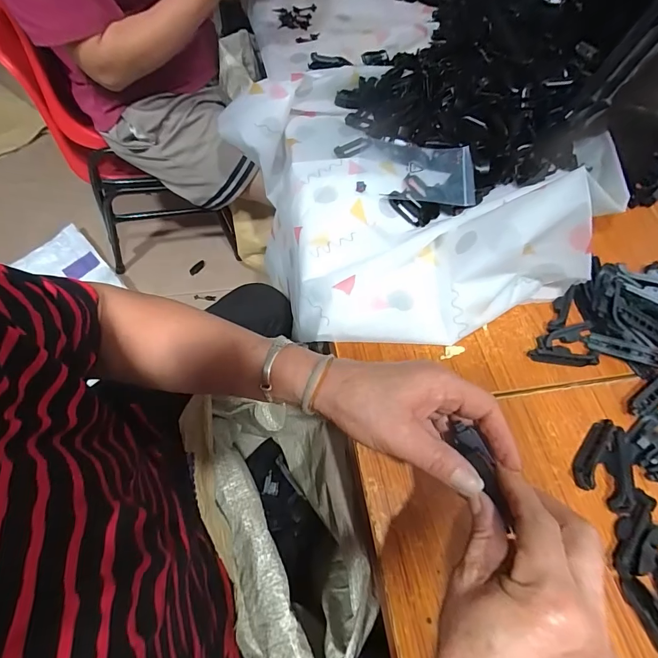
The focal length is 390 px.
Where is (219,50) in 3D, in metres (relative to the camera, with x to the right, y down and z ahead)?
(-0.212, -0.539, 0.692)

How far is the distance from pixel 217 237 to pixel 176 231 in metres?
0.13

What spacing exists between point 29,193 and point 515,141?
138.7 centimetres

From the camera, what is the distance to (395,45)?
684 mm

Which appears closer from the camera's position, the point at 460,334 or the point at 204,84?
the point at 460,334

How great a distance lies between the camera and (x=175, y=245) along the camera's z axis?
1.14m

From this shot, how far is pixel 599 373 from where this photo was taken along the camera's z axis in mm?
443

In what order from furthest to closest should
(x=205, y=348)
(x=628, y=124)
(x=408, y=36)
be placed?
1. (x=408, y=36)
2. (x=628, y=124)
3. (x=205, y=348)

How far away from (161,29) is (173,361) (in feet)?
1.71

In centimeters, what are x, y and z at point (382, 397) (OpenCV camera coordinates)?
(3.5, 4.5, 27.0)

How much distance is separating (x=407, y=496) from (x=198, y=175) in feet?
2.19

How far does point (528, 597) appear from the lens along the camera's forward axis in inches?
8.42

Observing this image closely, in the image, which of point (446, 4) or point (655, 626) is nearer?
point (655, 626)

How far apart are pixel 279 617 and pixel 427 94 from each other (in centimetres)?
68.1

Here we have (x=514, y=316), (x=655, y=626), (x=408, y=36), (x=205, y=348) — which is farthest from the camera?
(x=408, y=36)

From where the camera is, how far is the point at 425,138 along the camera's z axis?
0.58 meters

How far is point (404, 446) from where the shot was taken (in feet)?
0.88

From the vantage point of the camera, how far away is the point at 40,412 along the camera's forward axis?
24.6cm

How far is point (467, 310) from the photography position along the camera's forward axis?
419mm

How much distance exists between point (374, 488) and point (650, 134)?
634 millimetres

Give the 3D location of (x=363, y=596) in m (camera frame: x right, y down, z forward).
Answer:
(0.031, 0.251, 0.400)

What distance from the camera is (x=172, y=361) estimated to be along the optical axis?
311mm
